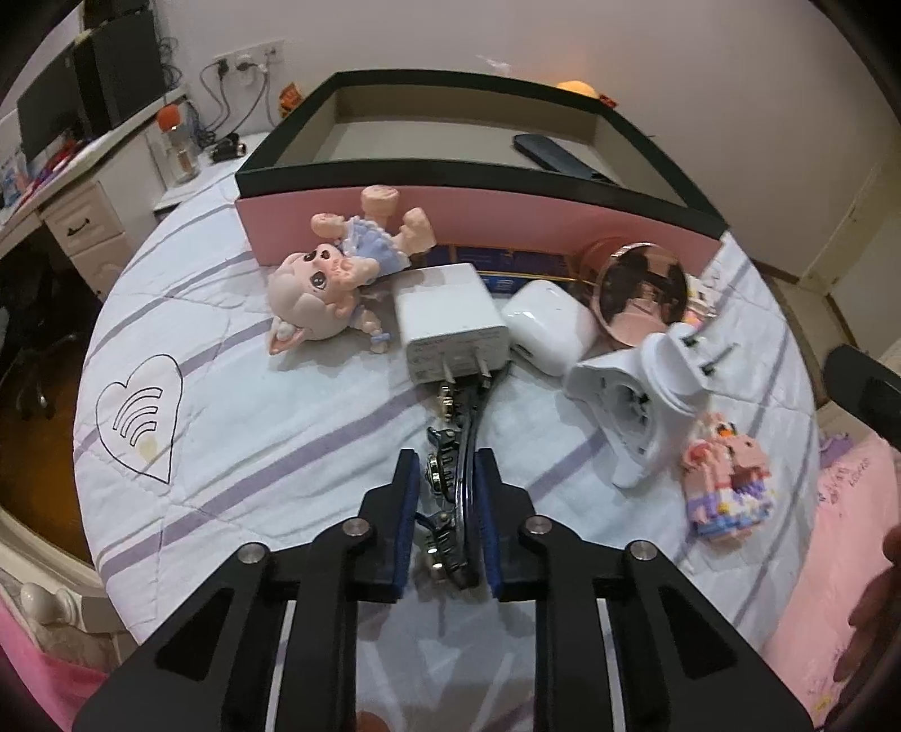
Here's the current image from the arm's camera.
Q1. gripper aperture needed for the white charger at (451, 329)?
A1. 3.9 centimetres or so.

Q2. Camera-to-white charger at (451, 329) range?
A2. Depth: 13.0 centimetres.

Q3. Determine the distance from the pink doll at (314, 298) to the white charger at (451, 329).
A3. I get 5.5 centimetres.

